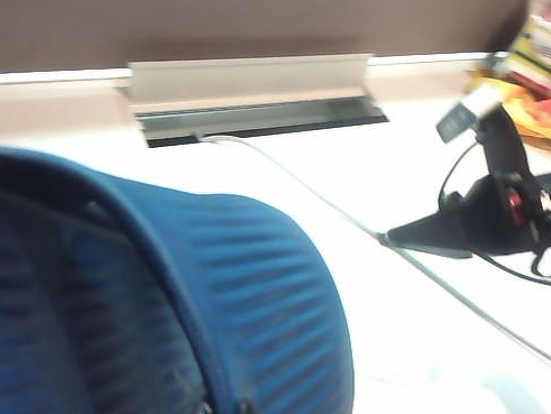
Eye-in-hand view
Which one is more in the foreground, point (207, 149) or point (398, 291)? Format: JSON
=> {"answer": "point (398, 291)"}
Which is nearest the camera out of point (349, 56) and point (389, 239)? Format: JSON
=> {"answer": "point (389, 239)"}
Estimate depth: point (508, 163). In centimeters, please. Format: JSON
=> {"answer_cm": 38.3}
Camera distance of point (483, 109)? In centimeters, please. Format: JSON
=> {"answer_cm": 39.2}
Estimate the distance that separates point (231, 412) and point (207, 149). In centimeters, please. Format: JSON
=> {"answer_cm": 57.6}
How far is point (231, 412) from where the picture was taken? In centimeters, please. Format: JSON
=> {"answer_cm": 8.8}
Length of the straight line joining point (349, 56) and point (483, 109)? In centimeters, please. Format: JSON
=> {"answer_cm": 41.4}
